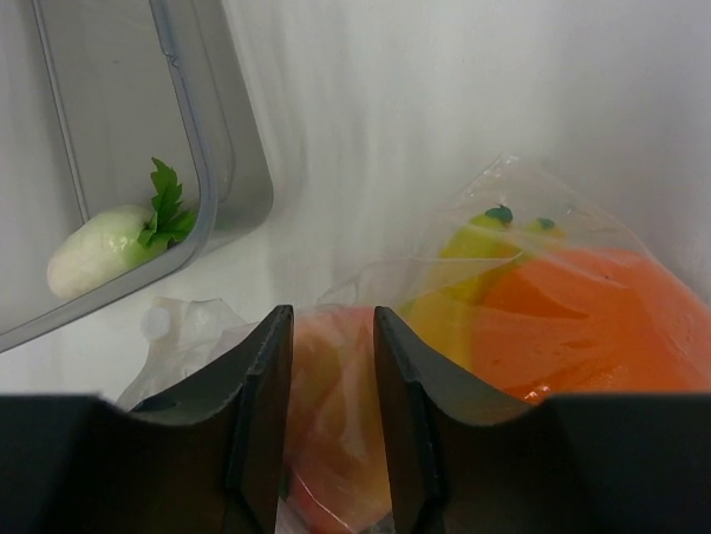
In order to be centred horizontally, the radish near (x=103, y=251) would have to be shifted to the right.
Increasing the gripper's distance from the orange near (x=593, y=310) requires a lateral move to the left.
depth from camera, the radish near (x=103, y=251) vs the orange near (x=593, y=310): farther
